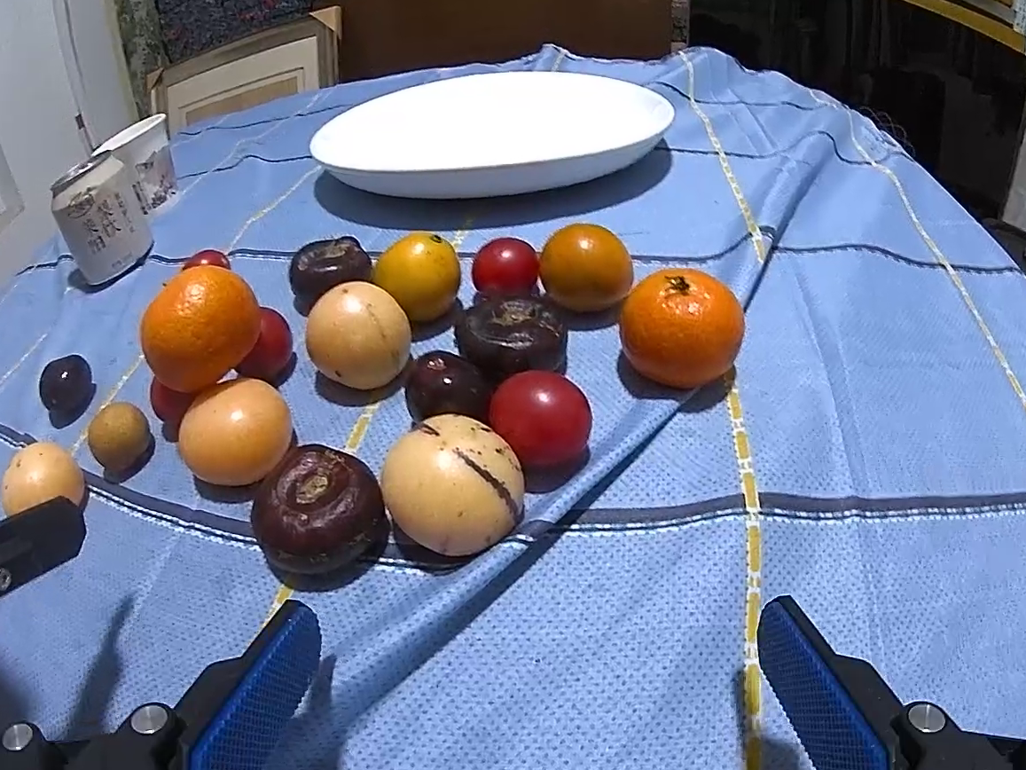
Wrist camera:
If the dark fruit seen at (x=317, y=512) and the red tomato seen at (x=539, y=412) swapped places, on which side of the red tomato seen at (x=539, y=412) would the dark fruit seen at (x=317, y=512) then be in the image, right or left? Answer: Right.
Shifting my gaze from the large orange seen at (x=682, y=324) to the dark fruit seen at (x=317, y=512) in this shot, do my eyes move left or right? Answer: Left.
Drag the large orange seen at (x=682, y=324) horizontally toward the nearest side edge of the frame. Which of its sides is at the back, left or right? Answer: Left.
